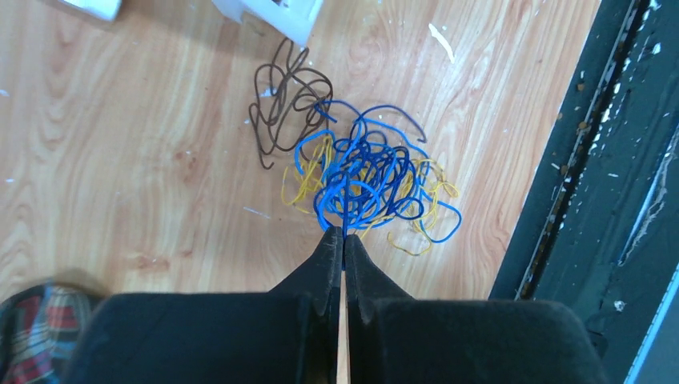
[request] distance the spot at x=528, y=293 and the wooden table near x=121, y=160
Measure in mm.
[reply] 361 mm.
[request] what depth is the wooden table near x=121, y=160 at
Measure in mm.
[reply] 261 mm.
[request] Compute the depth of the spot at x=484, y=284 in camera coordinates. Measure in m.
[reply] 0.300 m.
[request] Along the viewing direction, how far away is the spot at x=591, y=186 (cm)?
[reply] 29.2 cm.
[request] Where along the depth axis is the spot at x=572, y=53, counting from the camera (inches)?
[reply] 10.7 in.
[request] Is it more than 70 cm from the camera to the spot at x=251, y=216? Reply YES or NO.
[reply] NO.
